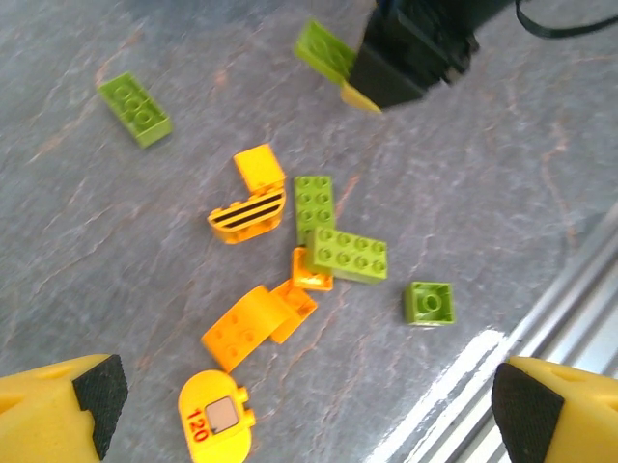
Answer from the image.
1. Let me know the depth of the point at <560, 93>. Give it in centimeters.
The camera is 42.2 cm from the point at <560, 93>.
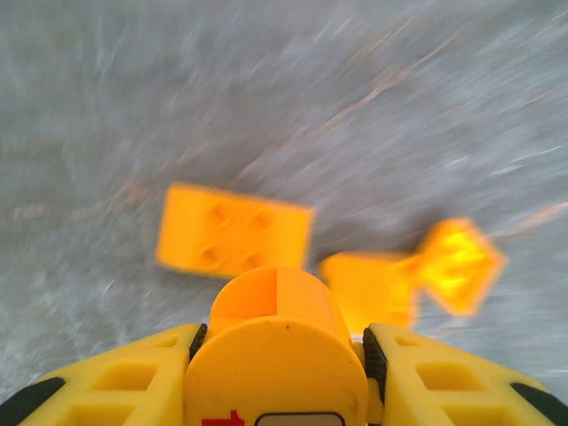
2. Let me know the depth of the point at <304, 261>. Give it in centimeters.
The camera is 16.0 cm from the point at <304, 261>.
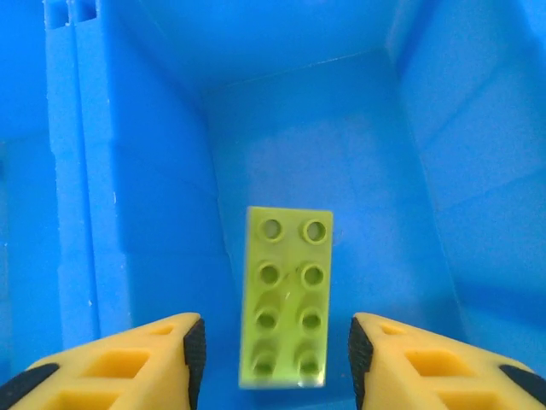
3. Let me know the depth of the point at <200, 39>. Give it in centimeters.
The camera is 17.8 cm from the point at <200, 39>.
